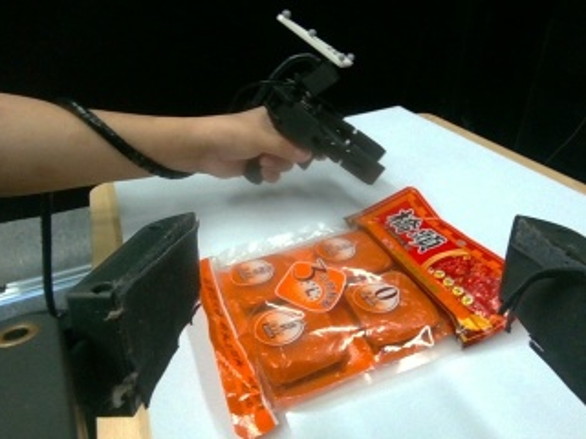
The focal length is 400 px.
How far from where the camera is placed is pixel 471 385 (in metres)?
0.27

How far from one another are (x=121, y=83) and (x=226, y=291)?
1.03m

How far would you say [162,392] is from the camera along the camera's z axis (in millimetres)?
278

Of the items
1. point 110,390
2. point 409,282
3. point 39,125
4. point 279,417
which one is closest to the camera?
point 110,390

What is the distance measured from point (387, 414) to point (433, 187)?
305mm

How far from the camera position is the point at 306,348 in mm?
278

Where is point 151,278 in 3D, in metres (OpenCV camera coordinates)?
(-0.026, 0.011, 0.074)

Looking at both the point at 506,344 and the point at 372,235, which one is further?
the point at 372,235

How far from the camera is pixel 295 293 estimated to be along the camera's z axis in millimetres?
315

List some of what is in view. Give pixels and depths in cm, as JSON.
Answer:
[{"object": "orange pack", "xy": [317, 310], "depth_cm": 30.2}, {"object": "red packet", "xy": [442, 251], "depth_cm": 36.3}]

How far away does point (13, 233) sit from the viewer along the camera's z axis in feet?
5.17

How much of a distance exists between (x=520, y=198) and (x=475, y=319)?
0.740 ft

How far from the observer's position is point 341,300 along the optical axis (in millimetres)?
308

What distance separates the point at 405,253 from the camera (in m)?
0.37

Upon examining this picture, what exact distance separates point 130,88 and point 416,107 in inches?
42.60

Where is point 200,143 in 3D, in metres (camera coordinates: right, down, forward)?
(-0.092, -0.076, 0.402)

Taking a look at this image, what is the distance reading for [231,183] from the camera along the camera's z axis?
0.52 m

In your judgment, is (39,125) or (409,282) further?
(39,125)
